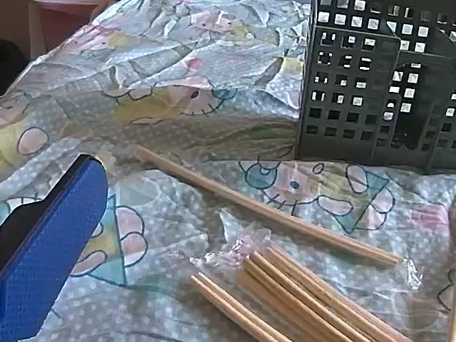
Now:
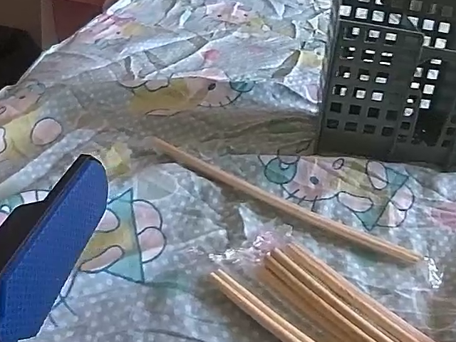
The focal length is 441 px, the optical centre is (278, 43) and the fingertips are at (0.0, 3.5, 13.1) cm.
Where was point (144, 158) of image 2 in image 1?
[127, 166]
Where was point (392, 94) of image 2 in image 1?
[371, 99]
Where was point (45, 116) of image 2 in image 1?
[32, 126]
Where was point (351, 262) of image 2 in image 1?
[330, 265]
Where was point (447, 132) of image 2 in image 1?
[427, 136]
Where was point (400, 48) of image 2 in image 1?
[378, 53]
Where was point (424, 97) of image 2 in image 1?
[404, 101]
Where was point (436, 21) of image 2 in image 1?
[415, 25]
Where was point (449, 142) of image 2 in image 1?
[428, 145]
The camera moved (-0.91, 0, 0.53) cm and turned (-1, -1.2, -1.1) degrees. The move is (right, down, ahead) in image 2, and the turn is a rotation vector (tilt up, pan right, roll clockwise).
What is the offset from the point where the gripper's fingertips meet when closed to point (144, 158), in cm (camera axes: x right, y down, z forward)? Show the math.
Same point in image 1: (127, 166)
Lens distortion: too large to triangulate
Depth ≈ 28.1 cm
Right of the camera ≈ -9.1 cm
Down from the camera ≈ 7.8 cm
Offset = (right, down, depth) - fingertips = (-9.1, 7.8, 28.1) - (0.0, 3.5, 13.1) = (-9.1, 4.3, 15.0) cm
Between the fingers? no
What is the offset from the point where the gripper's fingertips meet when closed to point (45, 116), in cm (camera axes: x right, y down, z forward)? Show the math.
Same point in image 1: (32, 126)
Lens distortion: too large to triangulate
Depth ≈ 30.2 cm
Right of the camera ≈ -17.9 cm
Down from the camera ≈ 5.7 cm
Offset = (right, down, depth) - fingertips = (-17.9, 5.7, 30.2) - (0.0, 3.5, 13.1) = (-17.9, 2.2, 17.1) cm
Between the fingers? no
